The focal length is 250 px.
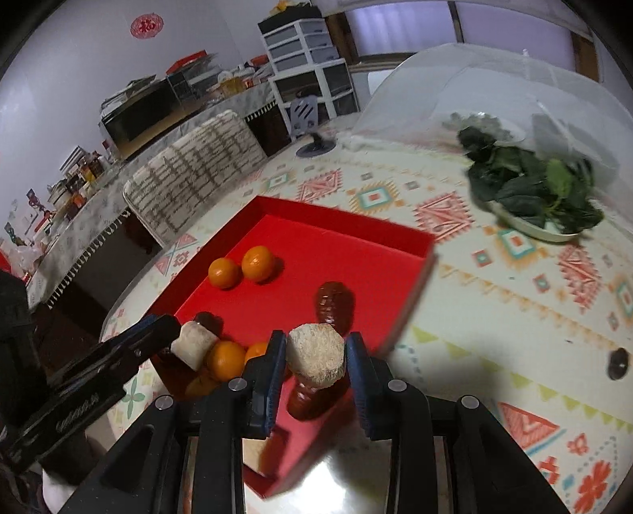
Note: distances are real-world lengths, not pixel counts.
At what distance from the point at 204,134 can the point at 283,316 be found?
0.583 metres

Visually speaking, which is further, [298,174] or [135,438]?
[298,174]

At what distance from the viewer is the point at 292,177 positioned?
0.402m

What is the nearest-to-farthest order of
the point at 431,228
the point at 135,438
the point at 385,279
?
the point at 135,438
the point at 385,279
the point at 431,228

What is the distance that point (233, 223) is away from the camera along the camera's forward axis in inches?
11.78

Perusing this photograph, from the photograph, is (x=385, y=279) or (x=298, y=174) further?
(x=298, y=174)

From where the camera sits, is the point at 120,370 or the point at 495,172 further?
the point at 495,172

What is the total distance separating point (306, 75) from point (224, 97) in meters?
0.479

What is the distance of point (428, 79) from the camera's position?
0.317 m

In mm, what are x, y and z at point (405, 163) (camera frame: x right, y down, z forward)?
(136, -145, 343)

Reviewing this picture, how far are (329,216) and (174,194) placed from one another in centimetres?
47.5

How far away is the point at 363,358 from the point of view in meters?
0.090

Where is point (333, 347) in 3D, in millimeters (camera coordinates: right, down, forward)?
(8, 44, 114)

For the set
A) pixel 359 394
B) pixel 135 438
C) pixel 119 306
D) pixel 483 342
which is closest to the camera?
pixel 135 438

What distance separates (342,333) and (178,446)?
0.147m

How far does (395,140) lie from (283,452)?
0.453 meters

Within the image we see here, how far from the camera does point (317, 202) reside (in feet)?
1.079

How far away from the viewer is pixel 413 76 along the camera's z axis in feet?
1.063

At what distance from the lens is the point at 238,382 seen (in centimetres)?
7.3

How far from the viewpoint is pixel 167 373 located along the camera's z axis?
184 millimetres

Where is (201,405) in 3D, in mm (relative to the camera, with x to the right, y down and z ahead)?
(-38, 49, 64)

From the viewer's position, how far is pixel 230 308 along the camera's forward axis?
9.50 inches

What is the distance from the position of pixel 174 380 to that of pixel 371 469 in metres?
0.186
